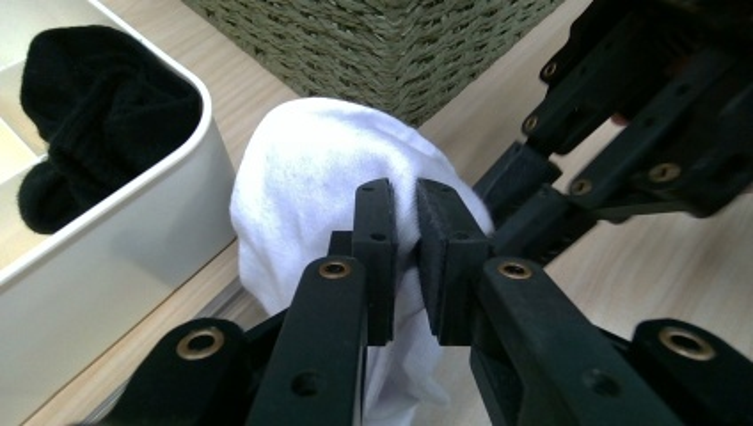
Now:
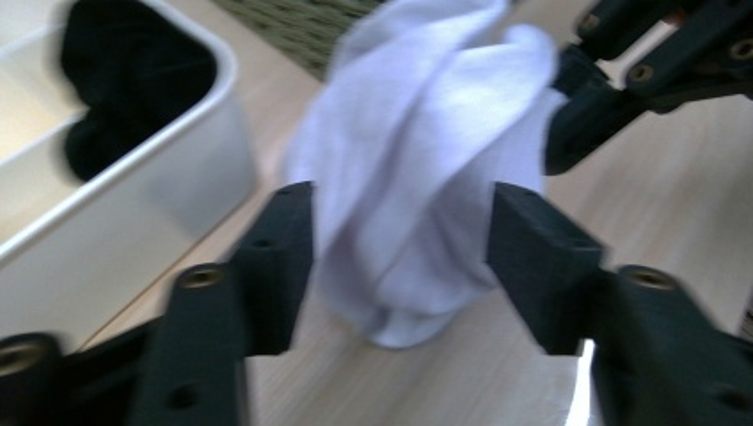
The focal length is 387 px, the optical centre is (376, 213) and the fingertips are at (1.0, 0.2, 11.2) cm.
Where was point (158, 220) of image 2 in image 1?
[129, 273]
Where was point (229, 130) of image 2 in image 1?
[209, 176]
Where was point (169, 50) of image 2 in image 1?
[152, 85]
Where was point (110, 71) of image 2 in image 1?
[83, 110]
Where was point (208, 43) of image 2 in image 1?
[193, 80]
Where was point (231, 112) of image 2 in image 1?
[214, 156]
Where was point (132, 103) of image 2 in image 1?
[107, 145]
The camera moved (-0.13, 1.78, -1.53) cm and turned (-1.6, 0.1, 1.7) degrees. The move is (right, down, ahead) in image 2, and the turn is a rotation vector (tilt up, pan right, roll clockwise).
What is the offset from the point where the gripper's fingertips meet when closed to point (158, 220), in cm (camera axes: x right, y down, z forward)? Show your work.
Match in image 1: (129, 273)
Lens distortion: small
With the camera's turn undone = (129, 273) rotated by (1.6, -0.1, -1.7) degrees = (131, 269)
Disparity in y = 269 − 220 = 49 px
Pixels from centre = 269 − 213 = 56 px
Depth = (focal length × move down − pixels from centre × move ahead) ÷ disparity = (387 × 1.78 − 56 × (-1.53)) ÷ 49 = (688.86 − (-85.68)) ÷ 49 = 774.54 ÷ 49 = 15.8 cm
Right of the camera = (x − centre x) × depth ÷ focal length = (158 − 376) × 15.8 ÷ 387 = -8.9 cm
Down from the camera = (y − centre y) × depth ÷ focal length = (220 − 213) × 15.8 ÷ 387 = 0.3 cm
From the fingertips = (right, down, depth) − fingertips = (-8.9, 0.3, 15.8) − (1.0, 0.2, 11.2) = (-9.9, 0.1, 4.6) cm
Is that point where the fingertips would close? no
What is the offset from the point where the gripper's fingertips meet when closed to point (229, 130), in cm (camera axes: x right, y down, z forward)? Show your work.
Match in image 1: (209, 176)
Lens distortion: small
With the camera's turn undone = (209, 176) rotated by (1.6, -0.1, -1.7) degrees = (207, 170)
Disparity in y = 170 − 130 = 40 px
Pixels from centre = 170 − 213 = -43 px
Depth = (focal length × move down − pixels from centre × move ahead) ÷ disparity = (387 × 1.78 − (-43) × (-1.53)) ÷ 40 = (688.86 − 65.79) ÷ 40 = 623.07 ÷ 40 = 15.6 cm
Right of the camera = (x − centre x) × depth ÷ focal length = (229 − 376) × 15.6 ÷ 387 = -5.9 cm
Down from the camera = (y − centre y) × depth ÷ focal length = (130 − 213) × 15.6 ÷ 387 = -3.3 cm
From the fingertips = (right, down, depth) − fingertips = (-5.9, -3.3, 15.6) − (1.0, 0.2, 11.2) = (-6.9, -3.5, 4.4) cm
Is that point where the fingertips would close? no
